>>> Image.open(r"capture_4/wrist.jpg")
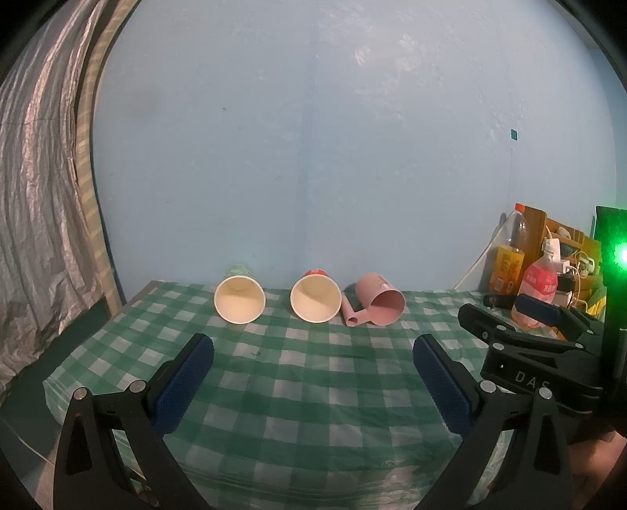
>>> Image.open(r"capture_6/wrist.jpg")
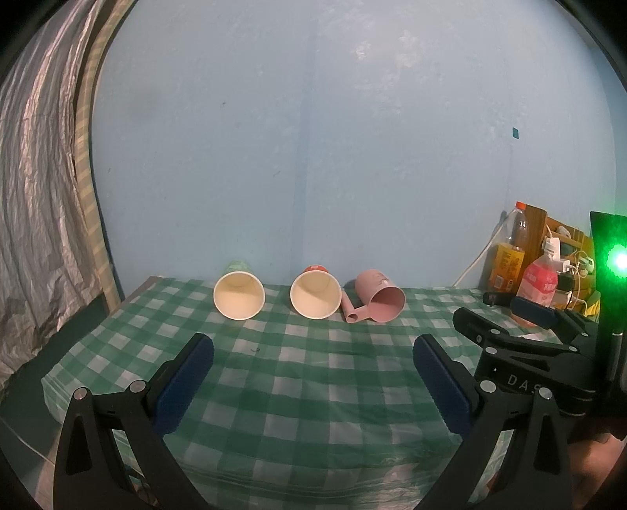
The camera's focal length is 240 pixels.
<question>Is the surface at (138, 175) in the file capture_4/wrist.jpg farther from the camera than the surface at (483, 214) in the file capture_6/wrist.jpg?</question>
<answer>no</answer>
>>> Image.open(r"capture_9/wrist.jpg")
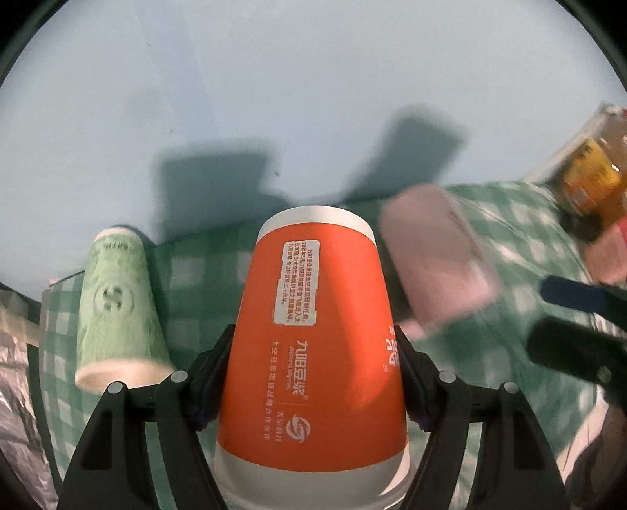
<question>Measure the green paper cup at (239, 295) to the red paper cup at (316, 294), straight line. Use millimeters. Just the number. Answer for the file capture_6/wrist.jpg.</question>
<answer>140</answer>
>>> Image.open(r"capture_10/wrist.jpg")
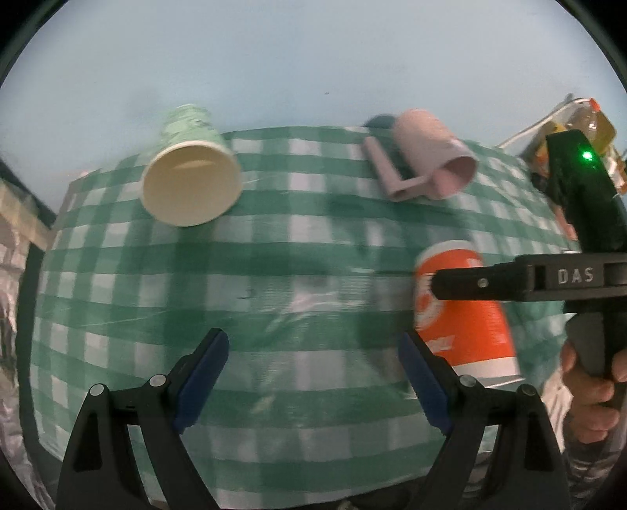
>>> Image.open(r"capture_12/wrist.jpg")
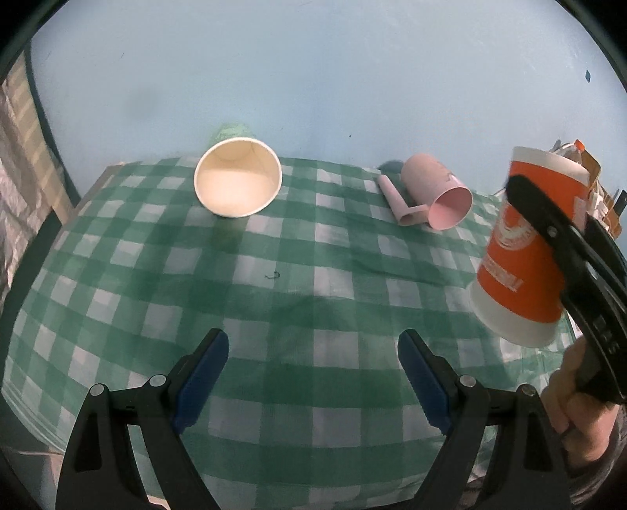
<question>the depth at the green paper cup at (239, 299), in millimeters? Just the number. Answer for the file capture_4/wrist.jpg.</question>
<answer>425</answer>
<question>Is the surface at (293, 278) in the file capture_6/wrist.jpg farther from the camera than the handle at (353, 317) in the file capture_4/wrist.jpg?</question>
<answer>yes</answer>
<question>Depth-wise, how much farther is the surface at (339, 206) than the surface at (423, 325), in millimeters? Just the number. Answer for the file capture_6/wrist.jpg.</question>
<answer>70</answer>
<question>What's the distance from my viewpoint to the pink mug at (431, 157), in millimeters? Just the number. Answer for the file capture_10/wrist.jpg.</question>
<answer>202</answer>
